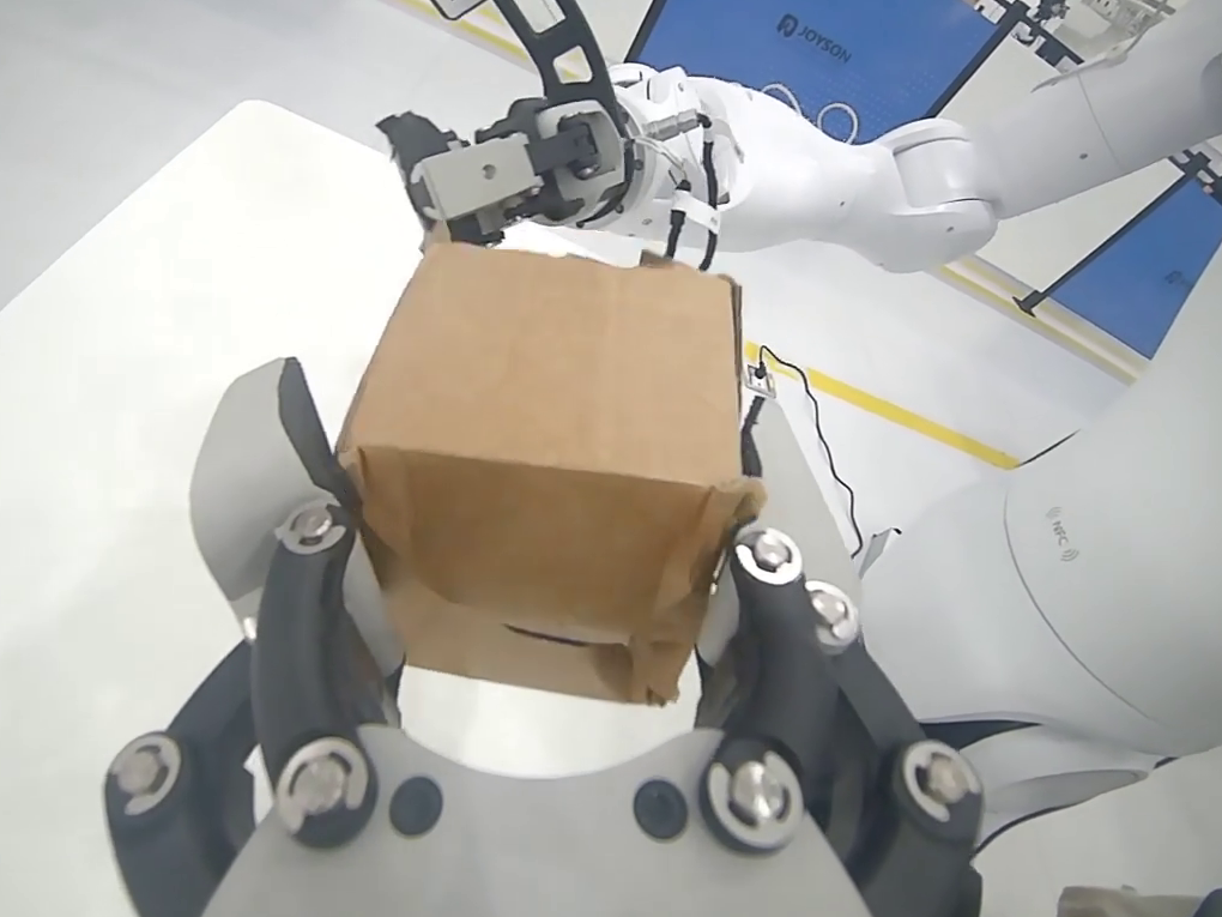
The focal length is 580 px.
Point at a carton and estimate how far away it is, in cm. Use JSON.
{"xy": [552, 406], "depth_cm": 10.0}
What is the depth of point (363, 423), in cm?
9.6
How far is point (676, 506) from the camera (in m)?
0.099
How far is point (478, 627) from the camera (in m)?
0.119
